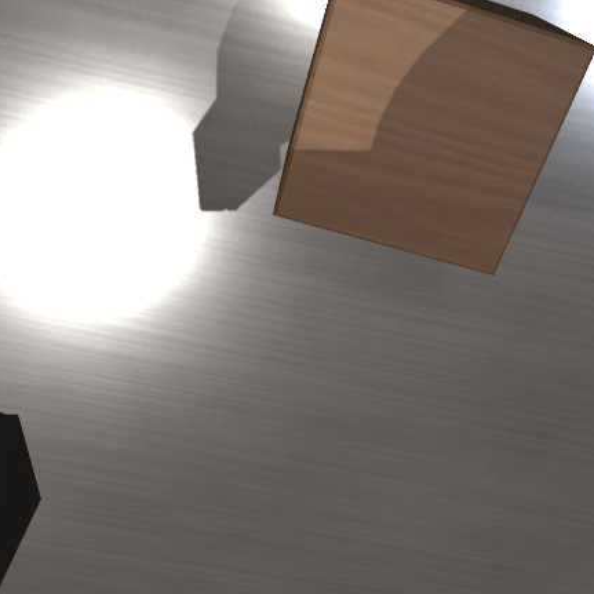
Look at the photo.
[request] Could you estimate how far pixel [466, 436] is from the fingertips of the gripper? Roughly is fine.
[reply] 0.09 m.
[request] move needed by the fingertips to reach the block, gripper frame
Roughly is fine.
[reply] 0.02 m right; 0.05 m up; 0.02 m forward.
